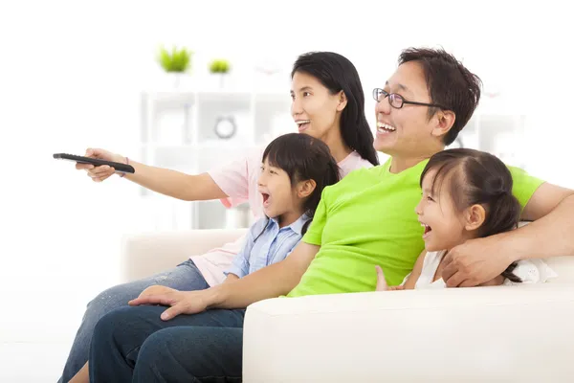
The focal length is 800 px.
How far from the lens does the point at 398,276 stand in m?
1.75

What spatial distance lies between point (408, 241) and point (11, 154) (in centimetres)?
401

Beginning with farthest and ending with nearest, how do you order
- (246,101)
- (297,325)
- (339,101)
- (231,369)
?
(246,101)
(339,101)
(231,369)
(297,325)

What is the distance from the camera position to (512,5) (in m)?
5.50

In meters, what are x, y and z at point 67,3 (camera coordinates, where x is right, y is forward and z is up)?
(-1.45, 5.30, 1.24)

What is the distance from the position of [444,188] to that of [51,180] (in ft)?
13.3

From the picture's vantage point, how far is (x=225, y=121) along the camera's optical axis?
4926mm

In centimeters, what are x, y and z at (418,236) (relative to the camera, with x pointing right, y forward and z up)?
(29, 175, -10)

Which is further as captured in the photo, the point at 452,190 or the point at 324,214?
the point at 324,214

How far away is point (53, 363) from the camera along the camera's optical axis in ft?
11.9

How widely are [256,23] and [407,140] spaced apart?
3.66m

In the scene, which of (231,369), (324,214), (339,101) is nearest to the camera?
(231,369)

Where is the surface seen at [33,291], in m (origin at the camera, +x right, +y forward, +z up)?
(-1.61, 5.12, -0.64)

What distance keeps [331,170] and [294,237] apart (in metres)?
0.22

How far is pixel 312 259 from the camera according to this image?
1.91m

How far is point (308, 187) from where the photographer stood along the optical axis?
2.08 m

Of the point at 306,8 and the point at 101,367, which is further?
the point at 306,8

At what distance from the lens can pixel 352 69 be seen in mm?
2420

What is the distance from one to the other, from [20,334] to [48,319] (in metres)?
0.35

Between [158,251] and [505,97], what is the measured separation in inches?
141

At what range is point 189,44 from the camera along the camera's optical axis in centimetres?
531

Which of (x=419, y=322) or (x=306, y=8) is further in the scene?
(x=306, y=8)

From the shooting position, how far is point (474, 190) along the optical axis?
5.24 ft
